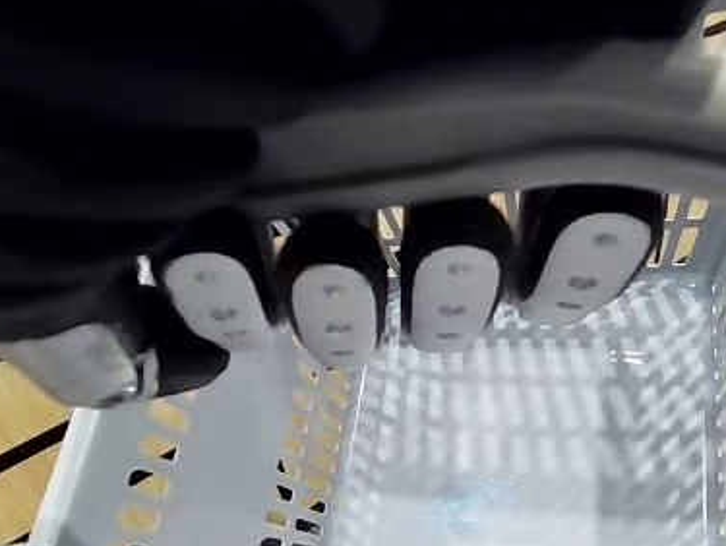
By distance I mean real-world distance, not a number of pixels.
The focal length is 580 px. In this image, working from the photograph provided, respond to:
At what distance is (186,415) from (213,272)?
194 millimetres

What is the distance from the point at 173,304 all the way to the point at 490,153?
5.4 centimetres

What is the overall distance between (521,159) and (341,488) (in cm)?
30.3

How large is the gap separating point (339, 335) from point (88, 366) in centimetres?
4.0

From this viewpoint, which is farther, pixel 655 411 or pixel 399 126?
pixel 655 411

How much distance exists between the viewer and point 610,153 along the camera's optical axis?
0.066 m

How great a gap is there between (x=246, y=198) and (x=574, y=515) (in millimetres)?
296

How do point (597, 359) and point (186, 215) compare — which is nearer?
point (186, 215)

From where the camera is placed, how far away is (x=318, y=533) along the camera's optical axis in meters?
0.325

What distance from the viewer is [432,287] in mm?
90

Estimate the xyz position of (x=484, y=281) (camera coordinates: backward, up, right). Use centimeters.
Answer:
(-8.8, -0.1, 1.8)

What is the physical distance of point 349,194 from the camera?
2.97 inches

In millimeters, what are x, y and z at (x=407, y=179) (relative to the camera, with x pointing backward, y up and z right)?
(-73, 11, 5)

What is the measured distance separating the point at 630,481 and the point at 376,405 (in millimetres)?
157

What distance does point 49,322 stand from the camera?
0.075m

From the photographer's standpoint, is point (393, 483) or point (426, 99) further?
point (393, 483)

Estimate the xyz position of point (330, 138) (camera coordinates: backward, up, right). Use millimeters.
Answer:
(-67, 14, -4)

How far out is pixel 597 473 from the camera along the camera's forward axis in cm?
32.1

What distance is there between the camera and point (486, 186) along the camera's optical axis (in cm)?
7.5

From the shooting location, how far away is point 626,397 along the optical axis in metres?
0.341

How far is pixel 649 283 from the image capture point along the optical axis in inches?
13.91
